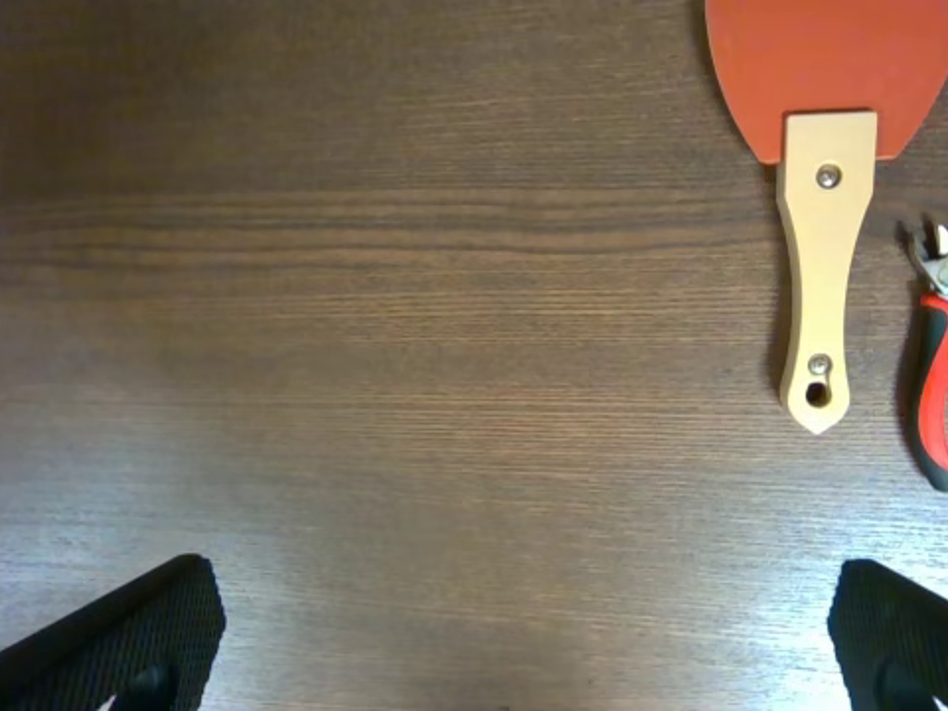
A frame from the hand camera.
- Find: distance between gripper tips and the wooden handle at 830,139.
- about 23.5 cm
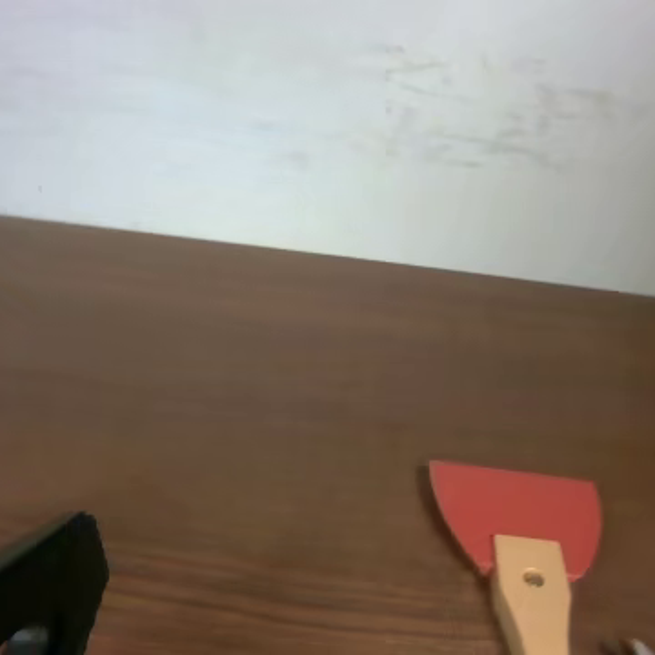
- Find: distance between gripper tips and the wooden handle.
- about 22.5 cm
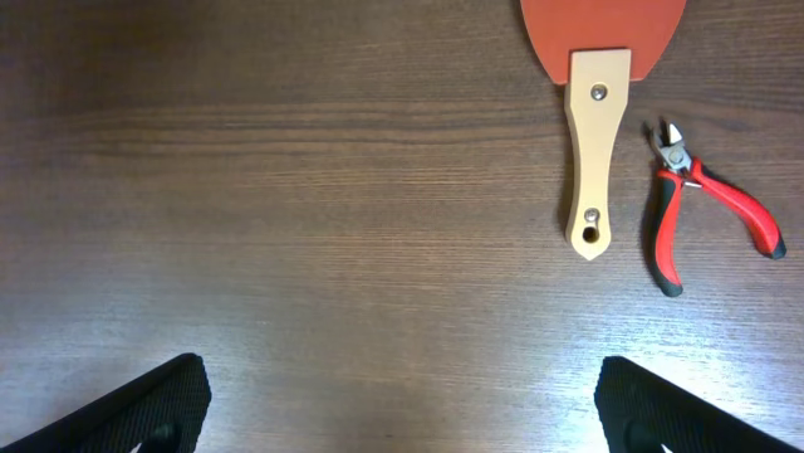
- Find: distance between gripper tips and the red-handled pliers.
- about 25.4 cm
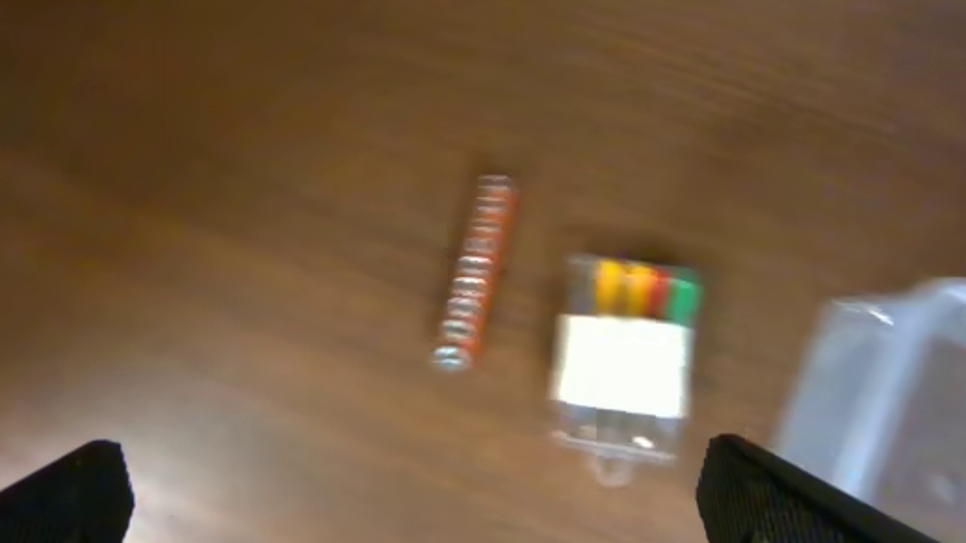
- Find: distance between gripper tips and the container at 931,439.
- about 38.3 cm
